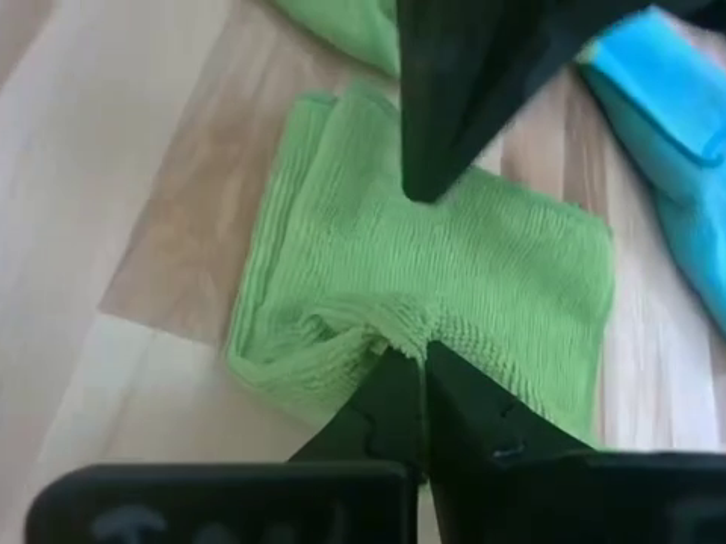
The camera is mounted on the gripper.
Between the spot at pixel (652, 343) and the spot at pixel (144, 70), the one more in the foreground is the spot at pixel (144, 70).
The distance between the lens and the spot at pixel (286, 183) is 16.8 cm.
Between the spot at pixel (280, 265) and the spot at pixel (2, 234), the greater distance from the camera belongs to the spot at pixel (280, 265).
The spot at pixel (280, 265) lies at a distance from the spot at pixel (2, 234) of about 7.4 cm.
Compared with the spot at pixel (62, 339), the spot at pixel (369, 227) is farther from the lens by 5.1 cm.
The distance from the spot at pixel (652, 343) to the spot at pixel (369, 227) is 18.1 cm.
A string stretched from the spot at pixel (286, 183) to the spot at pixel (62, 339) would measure 8.2 cm.
